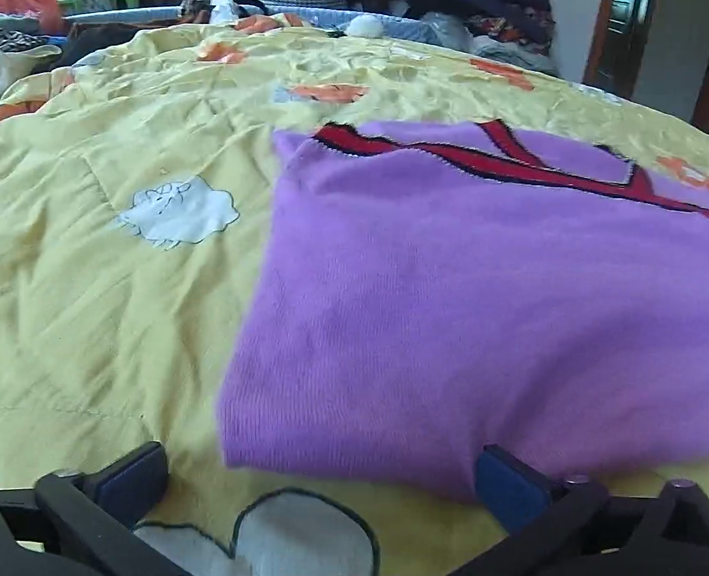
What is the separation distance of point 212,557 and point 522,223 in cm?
23.8

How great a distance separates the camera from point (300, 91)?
0.432m

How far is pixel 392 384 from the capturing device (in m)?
0.165

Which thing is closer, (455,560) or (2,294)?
(455,560)

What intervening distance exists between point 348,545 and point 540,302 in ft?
0.463

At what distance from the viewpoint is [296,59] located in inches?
22.06

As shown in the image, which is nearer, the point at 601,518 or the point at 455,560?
the point at 601,518

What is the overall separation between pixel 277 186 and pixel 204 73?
10.50 inches

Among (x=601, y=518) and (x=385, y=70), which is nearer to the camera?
(x=601, y=518)

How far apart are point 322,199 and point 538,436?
6.20 inches

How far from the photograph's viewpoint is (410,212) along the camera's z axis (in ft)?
0.834

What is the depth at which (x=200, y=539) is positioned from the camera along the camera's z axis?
12.1 cm

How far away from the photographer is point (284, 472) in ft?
0.460

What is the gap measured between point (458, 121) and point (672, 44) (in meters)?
3.998

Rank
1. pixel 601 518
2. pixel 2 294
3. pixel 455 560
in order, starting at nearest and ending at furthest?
1. pixel 601 518
2. pixel 455 560
3. pixel 2 294

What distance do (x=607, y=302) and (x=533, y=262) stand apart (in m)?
0.044

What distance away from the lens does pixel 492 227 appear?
261 mm

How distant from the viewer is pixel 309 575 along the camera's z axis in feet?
0.385

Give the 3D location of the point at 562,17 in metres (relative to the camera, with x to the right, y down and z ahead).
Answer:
(1.061, -1.387, 2.022)

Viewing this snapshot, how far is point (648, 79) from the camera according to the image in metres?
3.222

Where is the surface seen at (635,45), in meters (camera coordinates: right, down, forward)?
(2.332, -2.057, 3.170)

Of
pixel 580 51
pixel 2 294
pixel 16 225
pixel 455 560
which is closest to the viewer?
pixel 455 560

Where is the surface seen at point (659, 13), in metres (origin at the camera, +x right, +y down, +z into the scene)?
(2.474, -2.275, 2.882)
